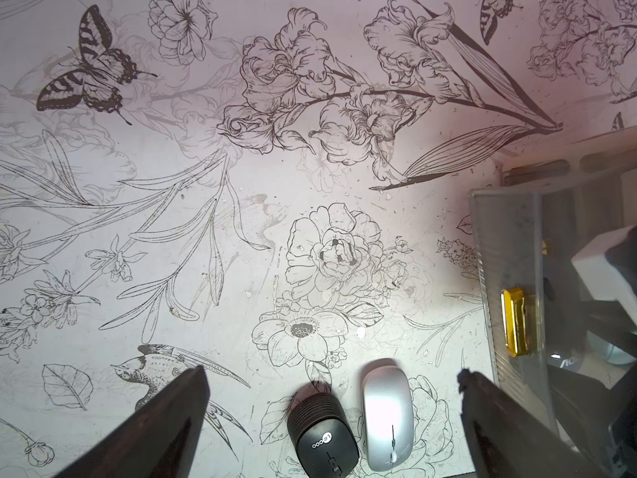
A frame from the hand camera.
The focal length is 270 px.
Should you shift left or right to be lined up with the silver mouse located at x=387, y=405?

Right.

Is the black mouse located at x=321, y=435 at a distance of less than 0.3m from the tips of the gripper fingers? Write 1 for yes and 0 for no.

1

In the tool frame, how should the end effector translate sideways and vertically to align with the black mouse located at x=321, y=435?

0.012m left, then 0.193m down.

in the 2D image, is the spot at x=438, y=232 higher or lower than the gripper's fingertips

Higher.

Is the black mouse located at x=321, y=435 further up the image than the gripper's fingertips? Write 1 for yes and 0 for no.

0.

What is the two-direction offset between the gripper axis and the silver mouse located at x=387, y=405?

0.057m right, then 0.193m down.

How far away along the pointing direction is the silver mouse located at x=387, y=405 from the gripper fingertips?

0.115m.

